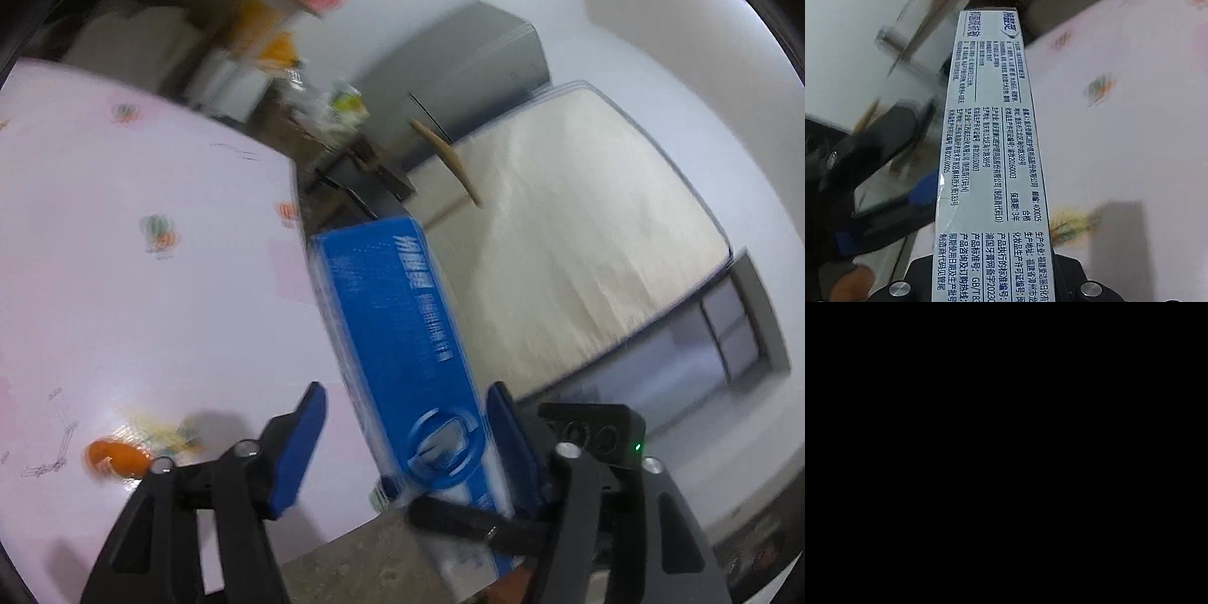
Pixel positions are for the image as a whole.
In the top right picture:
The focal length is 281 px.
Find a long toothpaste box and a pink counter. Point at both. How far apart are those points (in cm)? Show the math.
Long toothpaste box: pixel (994, 233), depth: about 8.2 cm
Pink counter: pixel (1197, 141), depth: about 19.6 cm
Difference in the image plane: about 17.8 cm
Depth difference = 19.6 - 8.2 = 11.4 cm
Distance = sqrt(difference in the image plane^2 + depth difference^2) = sqrt(17.8^2 + 11.4^2) = 21.1 cm
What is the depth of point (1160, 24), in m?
0.297
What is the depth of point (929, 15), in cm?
90.5
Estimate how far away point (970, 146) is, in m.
0.097
